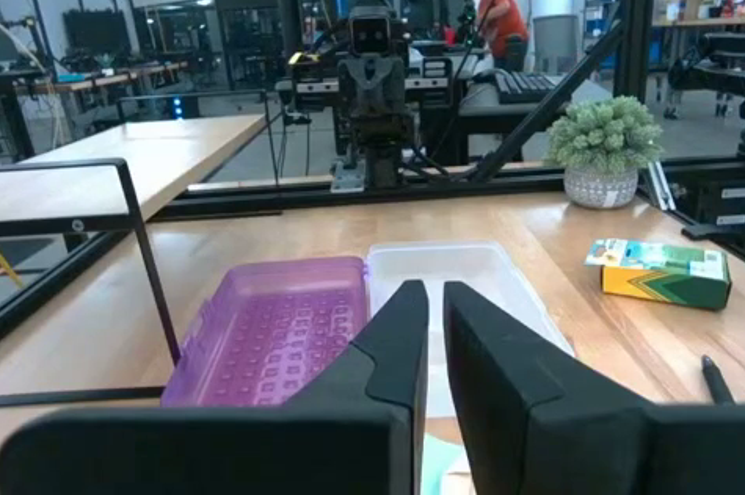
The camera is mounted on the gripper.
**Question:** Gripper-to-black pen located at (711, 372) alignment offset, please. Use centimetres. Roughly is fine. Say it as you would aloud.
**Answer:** Right: twenty-one centimetres, down: sixteen centimetres.

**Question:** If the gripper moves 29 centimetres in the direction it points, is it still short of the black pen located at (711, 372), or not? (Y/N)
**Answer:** N.

